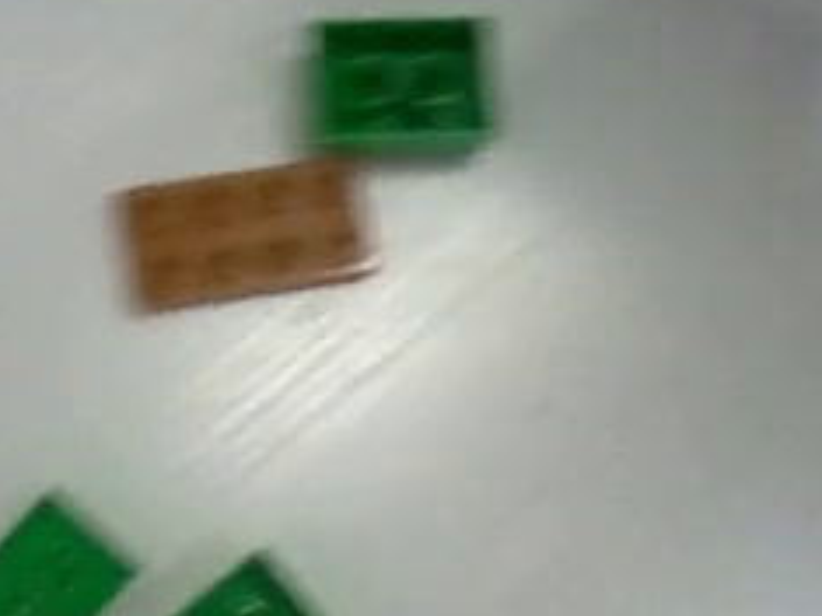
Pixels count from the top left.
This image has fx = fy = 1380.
<question>How wide is the dark green brick at x=400, y=85, so I know how far to open the claw?</question>
<answer>4.5 centimeters</answer>
<question>How far off is the small green brick at x=50, y=575 from whoever took this picture?</question>
<answer>35.0 centimeters</answer>
<question>For this image, determine the depth of the dark green brick at x=400, y=85.</question>
<answer>35.4 centimeters</answer>
